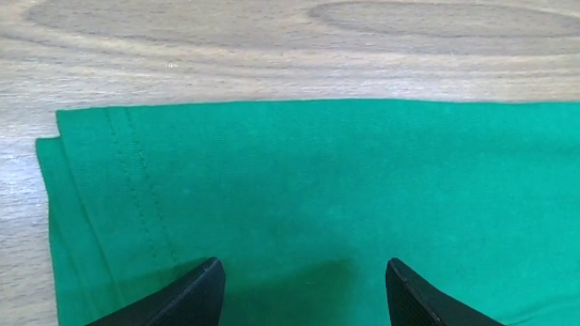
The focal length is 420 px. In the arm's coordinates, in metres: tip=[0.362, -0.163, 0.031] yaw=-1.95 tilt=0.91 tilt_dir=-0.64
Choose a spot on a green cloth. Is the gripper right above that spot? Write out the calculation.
Green cloth: pixel (522, 207)
Spot straight below the gripper: (294, 264)
Gap right in the picture: about 0.106 m
Gap up in the picture: about 0.022 m
Picture right, in the arm's axes = (cos(yaw), sin(yaw)) = (cos(-1.95), sin(-1.95)) = (-0.370, -0.929)
Picture up, in the arm's axes = (-sin(yaw), cos(yaw)) = (0.929, -0.370)
Move = gap right * picture right + gap up * picture up = 0.106 * (-0.370, -0.929) + 0.022 * (0.929, -0.370) = (-0.019, -0.107) m
Target = tip + move = (0.362, -0.163) + (-0.019, -0.107) = (0.343, -0.270) m
Distance to move = sqrt((-0.019)^2 + (-0.107)^2) = 0.109 m
Lined up (within 0.02 m)? 0.109 >= 0.02, so no
